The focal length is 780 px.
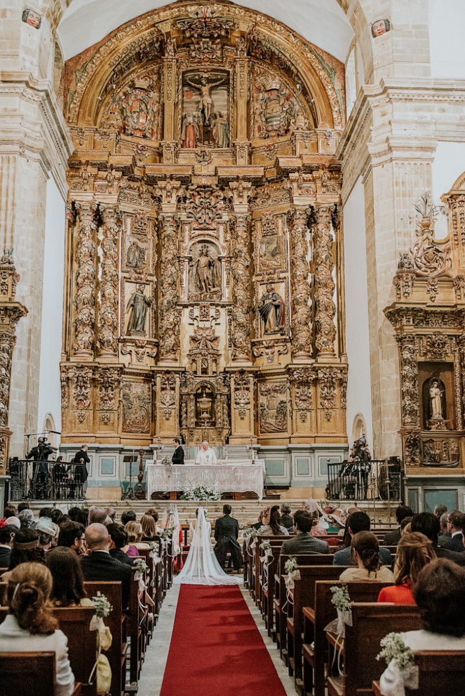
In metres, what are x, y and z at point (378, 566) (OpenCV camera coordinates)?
(1.10, 1.64, 5.88)

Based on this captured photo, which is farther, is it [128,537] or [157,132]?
[157,132]

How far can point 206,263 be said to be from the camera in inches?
989

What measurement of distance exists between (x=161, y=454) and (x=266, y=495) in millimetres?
3302

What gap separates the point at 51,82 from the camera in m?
20.2

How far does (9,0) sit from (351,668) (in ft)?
63.5

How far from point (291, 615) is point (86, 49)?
21.2 metres

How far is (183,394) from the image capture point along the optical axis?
78.3 feet

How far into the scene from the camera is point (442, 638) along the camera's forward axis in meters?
3.66

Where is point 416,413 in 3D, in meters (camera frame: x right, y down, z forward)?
(4.07, 1.45, 17.30)

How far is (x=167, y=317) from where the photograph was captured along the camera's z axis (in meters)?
24.2

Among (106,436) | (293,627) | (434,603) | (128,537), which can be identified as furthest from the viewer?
(106,436)

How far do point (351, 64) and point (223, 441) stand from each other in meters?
12.4

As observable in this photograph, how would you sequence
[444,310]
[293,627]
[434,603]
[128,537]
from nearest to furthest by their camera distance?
[434,603], [293,627], [128,537], [444,310]

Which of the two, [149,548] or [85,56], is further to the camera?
[85,56]

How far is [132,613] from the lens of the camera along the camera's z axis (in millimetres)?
7125

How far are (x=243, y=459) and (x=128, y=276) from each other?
22.4 ft

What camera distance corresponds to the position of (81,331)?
76.1 ft

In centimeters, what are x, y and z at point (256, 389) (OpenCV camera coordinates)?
(74, 128, 2430)

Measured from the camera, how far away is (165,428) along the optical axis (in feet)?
77.3

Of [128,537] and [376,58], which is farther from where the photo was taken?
[376,58]

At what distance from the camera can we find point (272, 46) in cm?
2517

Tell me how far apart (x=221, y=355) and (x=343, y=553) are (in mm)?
17492
